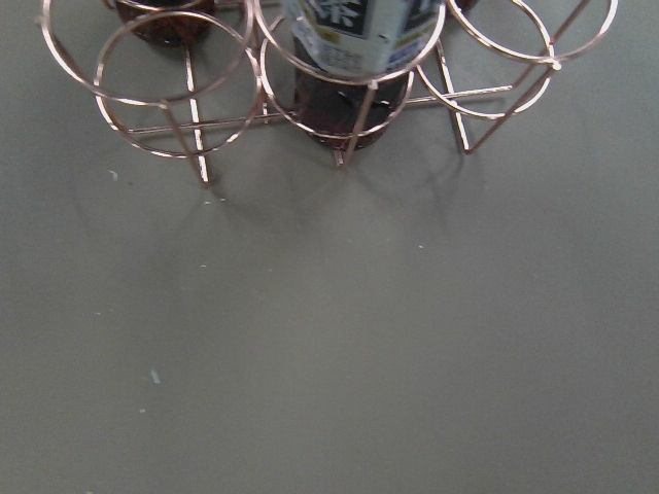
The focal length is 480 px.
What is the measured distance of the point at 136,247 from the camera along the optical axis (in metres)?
0.302

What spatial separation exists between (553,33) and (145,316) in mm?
355

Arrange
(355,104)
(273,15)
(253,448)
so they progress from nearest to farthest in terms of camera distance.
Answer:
1. (355,104)
2. (253,448)
3. (273,15)

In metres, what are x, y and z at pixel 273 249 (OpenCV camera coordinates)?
(-0.037, 0.000, 0.311)

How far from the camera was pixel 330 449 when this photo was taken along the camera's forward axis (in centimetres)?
29.2

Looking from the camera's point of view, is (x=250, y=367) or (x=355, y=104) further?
(x=250, y=367)

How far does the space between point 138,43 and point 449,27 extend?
222 millimetres

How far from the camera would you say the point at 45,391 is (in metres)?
0.282

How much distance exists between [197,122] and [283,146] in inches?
2.31

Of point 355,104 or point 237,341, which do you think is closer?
point 355,104

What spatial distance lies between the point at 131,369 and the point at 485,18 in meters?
0.348

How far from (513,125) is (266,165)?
17.9cm

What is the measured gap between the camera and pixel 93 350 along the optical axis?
0.947 feet

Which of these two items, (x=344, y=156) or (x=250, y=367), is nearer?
(x=250, y=367)

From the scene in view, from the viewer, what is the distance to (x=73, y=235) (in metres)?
0.299

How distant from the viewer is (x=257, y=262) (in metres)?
0.308

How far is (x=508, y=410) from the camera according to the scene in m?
0.308

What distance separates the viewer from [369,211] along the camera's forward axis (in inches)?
12.67

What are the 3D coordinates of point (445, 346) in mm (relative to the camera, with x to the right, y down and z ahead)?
(75, 63, 311)

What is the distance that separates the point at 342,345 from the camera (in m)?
0.304

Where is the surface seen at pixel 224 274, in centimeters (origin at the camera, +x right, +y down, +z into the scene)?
(-6.7, 1.6, 30.5)

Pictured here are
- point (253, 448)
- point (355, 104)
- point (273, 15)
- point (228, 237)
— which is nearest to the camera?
point (355, 104)

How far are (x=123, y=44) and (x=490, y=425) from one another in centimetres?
35.0
